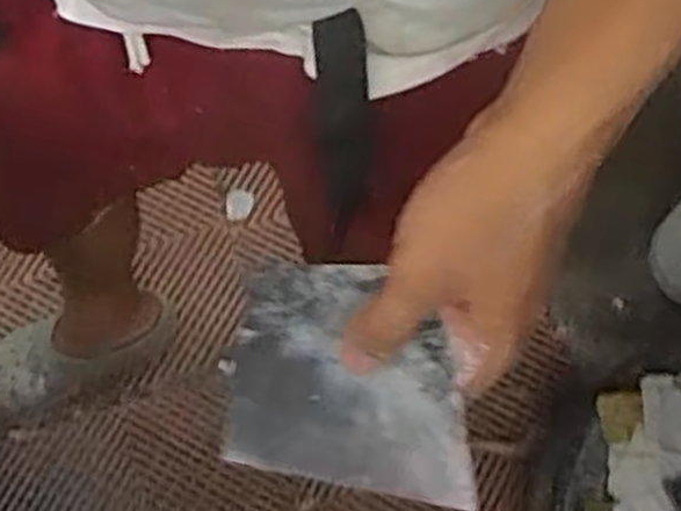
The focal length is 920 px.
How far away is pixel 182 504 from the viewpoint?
3.951 ft

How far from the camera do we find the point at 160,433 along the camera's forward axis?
1234mm

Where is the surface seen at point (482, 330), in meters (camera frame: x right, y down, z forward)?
(0.055, 0.029, 0.358)

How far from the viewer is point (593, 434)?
1.04 m

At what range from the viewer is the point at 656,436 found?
40.78 inches

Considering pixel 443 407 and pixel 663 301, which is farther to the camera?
pixel 663 301

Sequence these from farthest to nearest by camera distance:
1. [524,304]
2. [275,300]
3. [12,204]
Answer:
[12,204]
[275,300]
[524,304]

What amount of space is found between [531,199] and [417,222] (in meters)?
0.04

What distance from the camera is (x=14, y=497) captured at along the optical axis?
1202mm

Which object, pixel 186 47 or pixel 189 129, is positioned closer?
pixel 186 47

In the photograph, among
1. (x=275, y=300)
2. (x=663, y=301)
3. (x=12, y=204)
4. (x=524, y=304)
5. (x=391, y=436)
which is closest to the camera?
(x=524, y=304)

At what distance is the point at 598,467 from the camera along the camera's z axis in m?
1.02

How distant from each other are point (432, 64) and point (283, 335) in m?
0.15

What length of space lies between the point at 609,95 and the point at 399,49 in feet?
0.47

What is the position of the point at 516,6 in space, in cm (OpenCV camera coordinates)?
(8.4, -11.8, 45.0)

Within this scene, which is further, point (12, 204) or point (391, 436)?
point (12, 204)

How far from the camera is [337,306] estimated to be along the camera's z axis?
42.0cm

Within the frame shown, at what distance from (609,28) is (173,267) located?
1.04m

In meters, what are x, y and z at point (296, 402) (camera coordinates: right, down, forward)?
(-0.021, 0.069, 0.431)

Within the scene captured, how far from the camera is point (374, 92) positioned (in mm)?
452

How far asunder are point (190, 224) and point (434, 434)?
38.49 inches

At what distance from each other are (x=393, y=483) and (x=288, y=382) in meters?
0.07

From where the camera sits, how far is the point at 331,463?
0.42 m
